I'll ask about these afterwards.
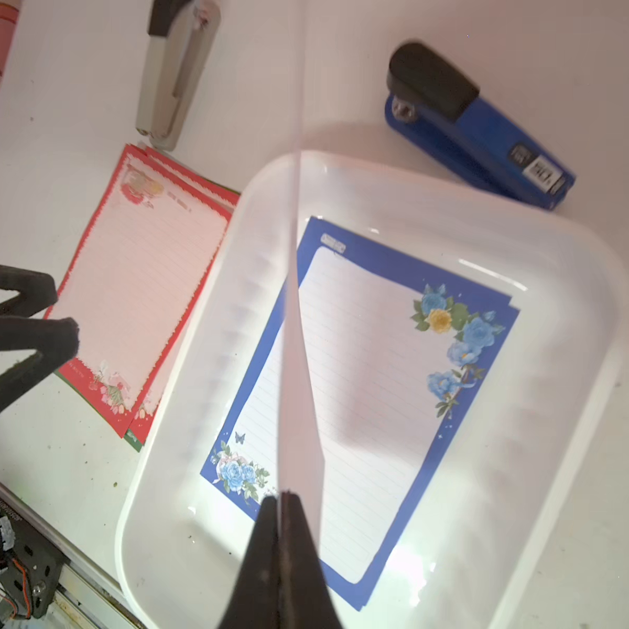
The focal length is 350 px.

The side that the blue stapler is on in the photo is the right.
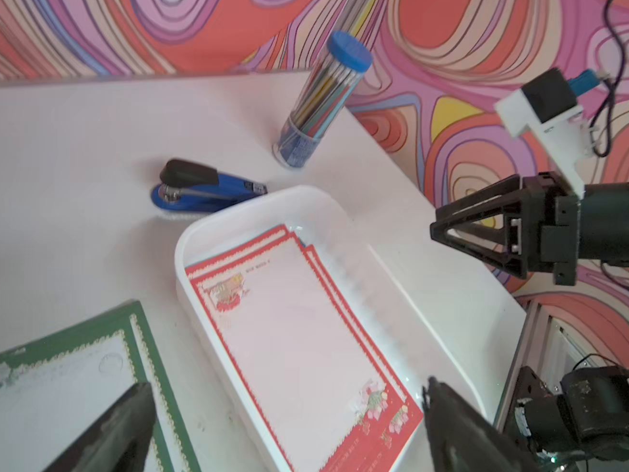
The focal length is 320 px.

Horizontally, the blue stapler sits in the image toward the left.
